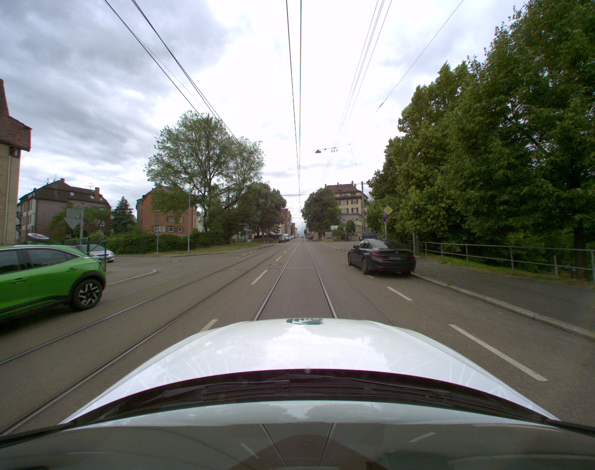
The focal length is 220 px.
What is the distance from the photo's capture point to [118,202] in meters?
52.2

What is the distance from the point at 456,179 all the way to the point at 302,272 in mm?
6564

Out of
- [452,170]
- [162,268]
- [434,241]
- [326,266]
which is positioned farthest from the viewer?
[434,241]

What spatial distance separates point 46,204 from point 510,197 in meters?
75.5

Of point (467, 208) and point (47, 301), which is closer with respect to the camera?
point (47, 301)

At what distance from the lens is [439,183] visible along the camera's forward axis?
8.31m

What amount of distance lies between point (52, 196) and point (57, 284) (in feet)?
228

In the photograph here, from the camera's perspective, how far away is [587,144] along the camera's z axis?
4782mm

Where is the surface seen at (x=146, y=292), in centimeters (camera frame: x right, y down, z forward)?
(-458, 170, 658)

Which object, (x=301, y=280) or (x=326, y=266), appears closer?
(x=301, y=280)

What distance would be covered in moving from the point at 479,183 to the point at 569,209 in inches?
77.0

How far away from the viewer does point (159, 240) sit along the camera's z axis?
27.9m

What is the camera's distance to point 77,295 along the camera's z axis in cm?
481

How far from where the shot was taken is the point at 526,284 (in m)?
5.99

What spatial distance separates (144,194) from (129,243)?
5622cm

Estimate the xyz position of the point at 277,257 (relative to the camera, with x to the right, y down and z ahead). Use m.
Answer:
(-1.71, 1.69, 15.74)

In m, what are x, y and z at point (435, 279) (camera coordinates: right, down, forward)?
(4.43, 1.52, 7.39)

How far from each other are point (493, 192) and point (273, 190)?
58033 millimetres

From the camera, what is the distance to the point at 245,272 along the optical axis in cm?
968

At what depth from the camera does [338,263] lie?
495 inches

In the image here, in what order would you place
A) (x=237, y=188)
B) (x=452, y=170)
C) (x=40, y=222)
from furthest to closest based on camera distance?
(x=40, y=222), (x=237, y=188), (x=452, y=170)

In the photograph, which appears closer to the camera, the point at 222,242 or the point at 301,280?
the point at 301,280

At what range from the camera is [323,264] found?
38.3ft
